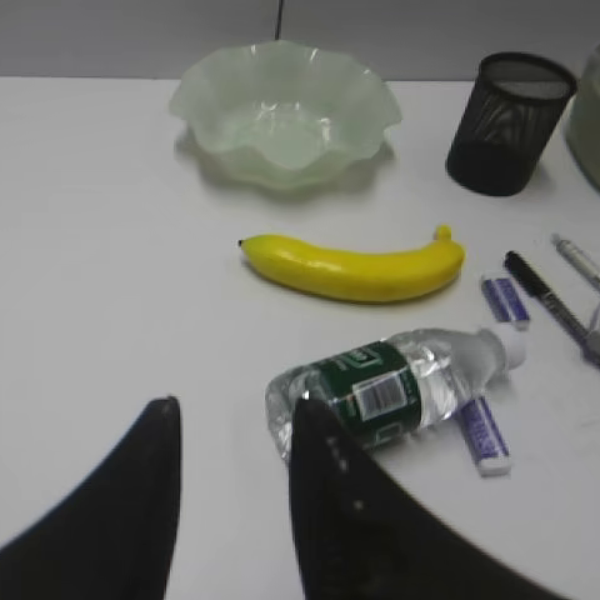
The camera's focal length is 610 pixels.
**Of the two, the banana and the eraser at pixel [478, 425], which one is farther back?**
It would be the banana.

**distance from camera to the silver pen at pixel [569, 250]?**
I'd say 521 mm.

**how wide would u say the eraser at pixel [478, 425] is**
Around 21 mm across.

**Depth of the black pen at pixel [516, 265] from the viewer?**
Estimated at 505 mm.

